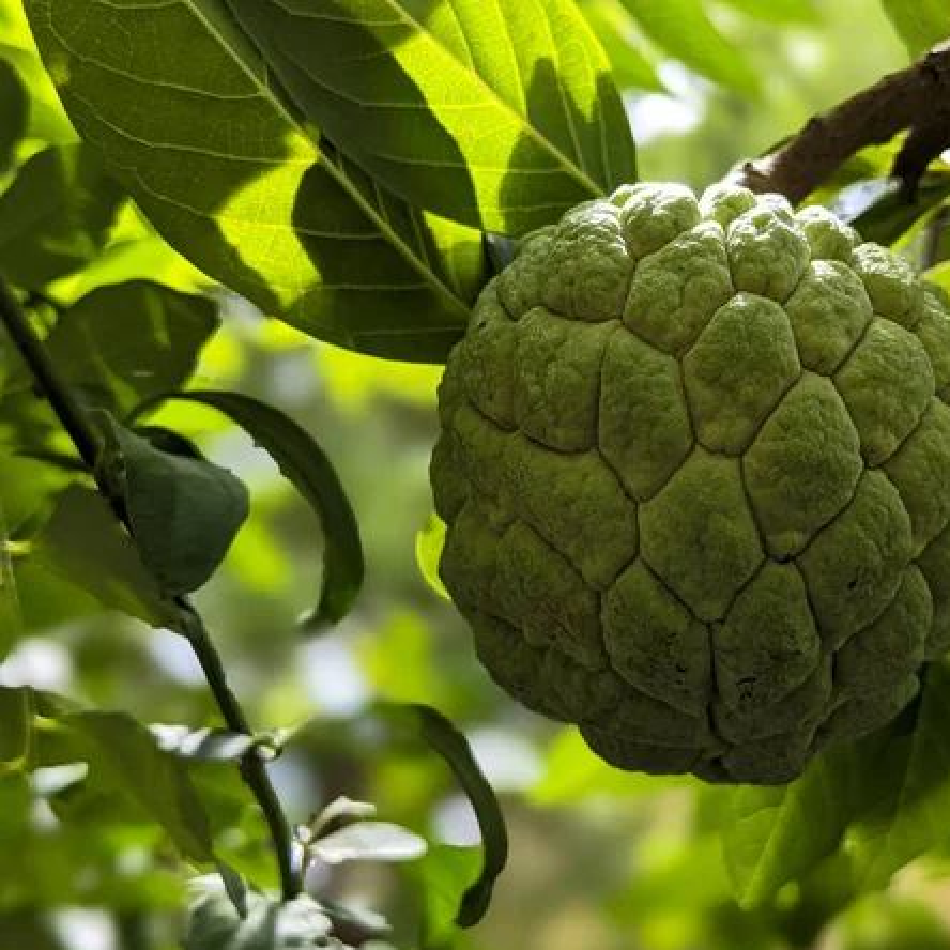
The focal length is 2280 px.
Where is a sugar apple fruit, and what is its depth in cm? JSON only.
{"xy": [715, 480], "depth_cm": 29.2}
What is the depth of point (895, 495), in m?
0.30
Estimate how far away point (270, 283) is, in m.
0.33
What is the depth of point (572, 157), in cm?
34.1
